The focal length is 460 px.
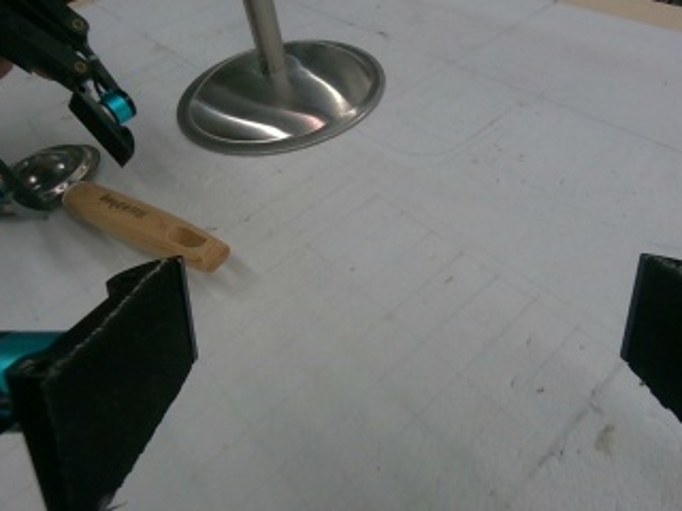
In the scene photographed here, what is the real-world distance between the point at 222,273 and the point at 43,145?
0.196m

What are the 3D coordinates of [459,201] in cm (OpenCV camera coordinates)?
(6.1, -2.8, 23.6)

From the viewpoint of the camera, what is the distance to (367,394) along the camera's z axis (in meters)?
0.175

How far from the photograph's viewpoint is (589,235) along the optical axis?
0.210 meters

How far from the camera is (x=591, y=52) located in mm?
315

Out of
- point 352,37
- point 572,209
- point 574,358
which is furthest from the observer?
point 352,37

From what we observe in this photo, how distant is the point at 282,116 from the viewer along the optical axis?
0.300 meters

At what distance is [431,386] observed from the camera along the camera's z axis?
0.568 feet

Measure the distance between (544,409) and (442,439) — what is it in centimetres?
3.8

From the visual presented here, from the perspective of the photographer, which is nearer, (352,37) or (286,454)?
(286,454)

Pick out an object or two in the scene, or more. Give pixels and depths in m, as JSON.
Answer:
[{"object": "light wooden handle", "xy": [145, 226], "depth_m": 0.217}]

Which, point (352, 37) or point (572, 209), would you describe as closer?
point (572, 209)

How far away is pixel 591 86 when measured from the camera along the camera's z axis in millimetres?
287

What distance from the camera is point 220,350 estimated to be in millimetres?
197

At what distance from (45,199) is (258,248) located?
13.6 centimetres

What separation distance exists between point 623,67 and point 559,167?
11.7cm

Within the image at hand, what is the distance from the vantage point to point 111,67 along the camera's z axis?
0.394 metres

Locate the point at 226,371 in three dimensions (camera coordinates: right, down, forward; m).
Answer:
(-0.046, 0.047, 0.189)
